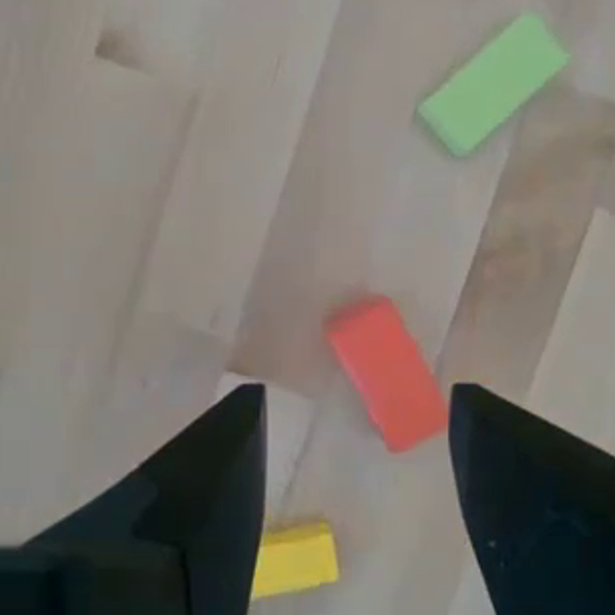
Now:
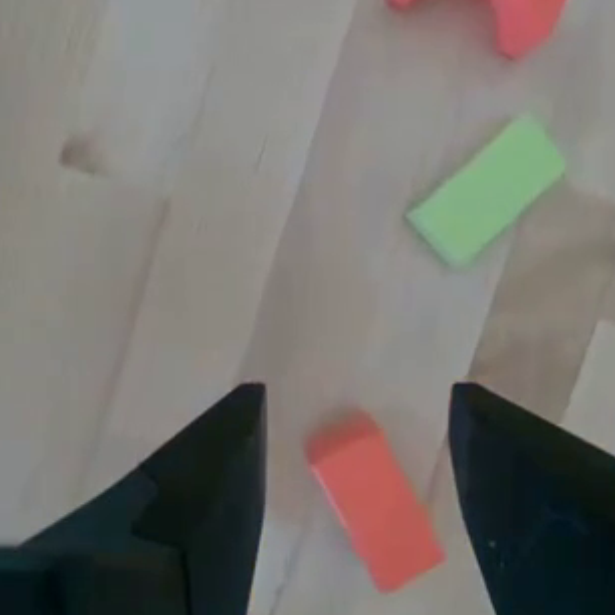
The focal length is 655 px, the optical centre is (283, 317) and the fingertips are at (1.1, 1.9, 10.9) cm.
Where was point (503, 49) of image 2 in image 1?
out of view
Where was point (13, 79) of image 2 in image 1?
out of view
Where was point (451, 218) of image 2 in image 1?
[457, 110]
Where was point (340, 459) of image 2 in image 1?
[356, 335]
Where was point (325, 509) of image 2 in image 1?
[342, 378]
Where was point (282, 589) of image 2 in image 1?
[299, 461]
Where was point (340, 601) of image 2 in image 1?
[354, 465]
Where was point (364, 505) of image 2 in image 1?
[378, 370]
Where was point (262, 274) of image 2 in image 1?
[282, 167]
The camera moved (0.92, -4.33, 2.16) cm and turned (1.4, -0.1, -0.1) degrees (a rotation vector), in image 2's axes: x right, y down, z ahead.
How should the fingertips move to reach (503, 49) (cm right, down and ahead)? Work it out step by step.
Same point in image 1: out of view, so can't triangulate
Depth by eye ≈ 26.4 cm
Right of the camera = (x - centre x) · depth / focal length = (503 - 283) · 26.4 / 655 = 8.9 cm
Down from the camera = (y - centre y) · depth / focal length = (49 - 317) · 26.4 / 655 = -10.8 cm
From the fingertips = (right, down, depth) - fingertips = (8.9, -10.8, 26.4) - (1.1, 1.9, 10.9) = (7.8, -12.7, 15.5) cm
Is that point where the fingertips would close? no
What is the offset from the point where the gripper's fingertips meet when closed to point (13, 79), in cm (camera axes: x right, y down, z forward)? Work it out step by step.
Same point in image 1: out of view, so can't triangulate
Depth by eye ≈ 25.8 cm
Right of the camera ≈ -10.8 cm
Down from the camera ≈ -9.5 cm
From the fingertips = (right, down, depth) - fingertips = (-10.8, -9.5, 25.8) - (1.1, 1.9, 10.9) = (-11.9, -11.4, 14.9) cm
Is that point where the fingertips would close? no
